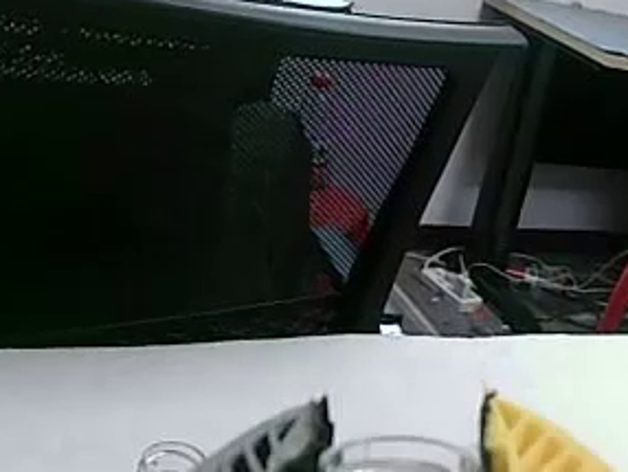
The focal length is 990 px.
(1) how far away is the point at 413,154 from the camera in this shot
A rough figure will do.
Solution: Around 73 centimeters.
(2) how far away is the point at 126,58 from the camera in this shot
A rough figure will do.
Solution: Around 61 centimeters.
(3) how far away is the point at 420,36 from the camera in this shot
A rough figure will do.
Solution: Around 65 centimeters.
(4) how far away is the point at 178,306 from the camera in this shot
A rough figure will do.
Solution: Around 73 centimeters.
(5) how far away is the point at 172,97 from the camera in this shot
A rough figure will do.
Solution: Around 64 centimeters.
